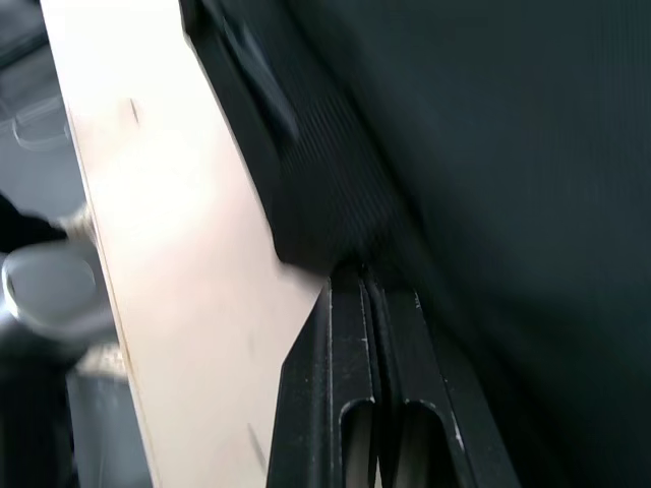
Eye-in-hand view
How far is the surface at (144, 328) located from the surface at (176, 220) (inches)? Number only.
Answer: 1.6
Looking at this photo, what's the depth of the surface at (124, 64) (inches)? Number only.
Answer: 7.3
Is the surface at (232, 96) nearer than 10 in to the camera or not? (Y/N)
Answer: Y
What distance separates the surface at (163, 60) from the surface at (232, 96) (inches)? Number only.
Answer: 2.1
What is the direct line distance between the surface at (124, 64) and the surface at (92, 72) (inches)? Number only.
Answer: 0.7
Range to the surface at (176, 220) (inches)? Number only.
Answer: 5.7
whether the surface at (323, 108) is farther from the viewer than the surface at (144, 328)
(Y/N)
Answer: N
